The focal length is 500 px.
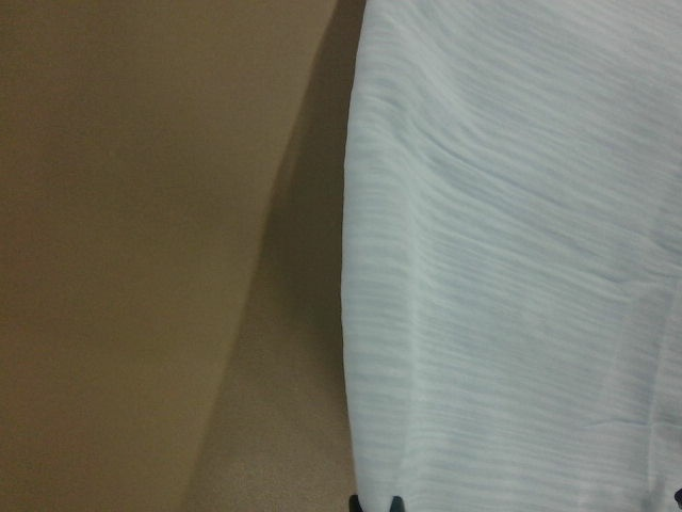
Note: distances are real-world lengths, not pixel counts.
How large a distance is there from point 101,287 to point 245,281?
0.055 meters

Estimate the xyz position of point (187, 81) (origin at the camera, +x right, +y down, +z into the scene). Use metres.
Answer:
(-0.060, -0.069, 0.194)

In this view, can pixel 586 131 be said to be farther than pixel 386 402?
Yes

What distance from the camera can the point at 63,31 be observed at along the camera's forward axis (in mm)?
184

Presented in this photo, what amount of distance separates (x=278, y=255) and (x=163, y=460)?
0.312 feet

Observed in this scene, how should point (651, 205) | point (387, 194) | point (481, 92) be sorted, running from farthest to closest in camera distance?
point (651, 205) > point (481, 92) > point (387, 194)

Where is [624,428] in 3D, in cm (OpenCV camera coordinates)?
(13.8, 8.2, 24.0)

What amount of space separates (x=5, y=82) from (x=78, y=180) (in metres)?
0.043

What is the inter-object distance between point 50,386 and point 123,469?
44 millimetres

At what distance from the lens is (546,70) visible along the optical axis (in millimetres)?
225

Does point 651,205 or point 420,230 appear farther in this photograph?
point 651,205

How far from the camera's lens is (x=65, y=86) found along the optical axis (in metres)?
0.185

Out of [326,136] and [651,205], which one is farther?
[651,205]

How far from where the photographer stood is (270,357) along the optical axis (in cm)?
20.7

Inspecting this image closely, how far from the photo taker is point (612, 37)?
0.231m

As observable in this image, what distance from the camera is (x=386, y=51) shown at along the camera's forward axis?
0.671 feet

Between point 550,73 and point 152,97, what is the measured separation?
0.173m

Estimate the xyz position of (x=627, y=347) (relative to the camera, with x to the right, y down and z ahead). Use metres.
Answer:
(0.140, 0.043, 0.242)

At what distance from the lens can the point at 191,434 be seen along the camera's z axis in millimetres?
202

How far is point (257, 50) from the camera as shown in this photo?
0.652 ft

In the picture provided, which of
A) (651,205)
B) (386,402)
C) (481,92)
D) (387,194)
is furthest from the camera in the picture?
(651,205)

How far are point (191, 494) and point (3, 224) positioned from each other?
12.8 centimetres

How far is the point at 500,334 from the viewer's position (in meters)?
0.225
